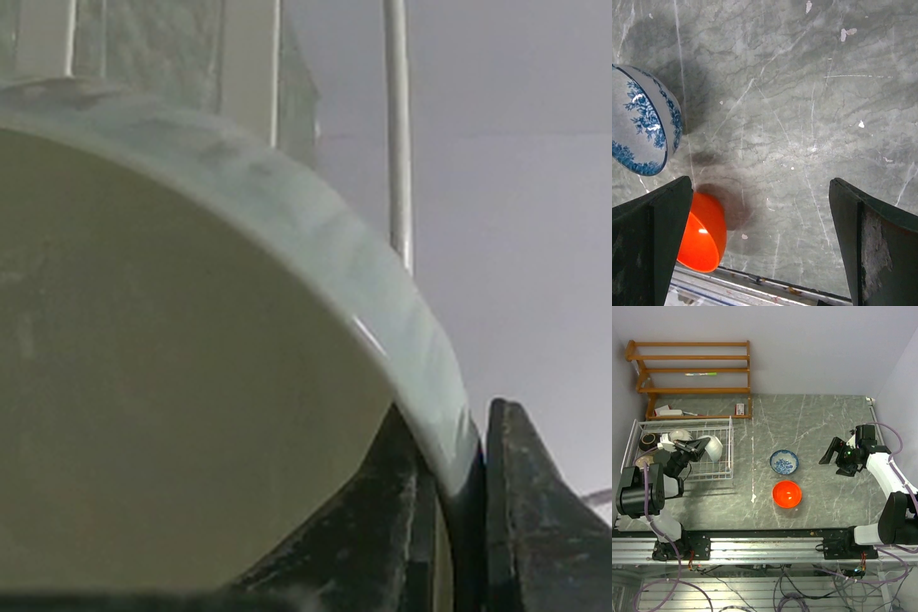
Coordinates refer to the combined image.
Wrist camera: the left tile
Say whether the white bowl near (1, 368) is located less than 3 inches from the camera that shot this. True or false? false
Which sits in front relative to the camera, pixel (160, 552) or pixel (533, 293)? pixel (160, 552)
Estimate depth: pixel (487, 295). roughly 38.4 inches
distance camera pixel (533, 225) roughly 38.7 inches
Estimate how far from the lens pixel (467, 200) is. roughly 39.4 inches
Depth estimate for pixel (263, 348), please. roughly 6.2 inches
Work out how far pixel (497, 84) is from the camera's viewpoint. roughly 36.1 inches
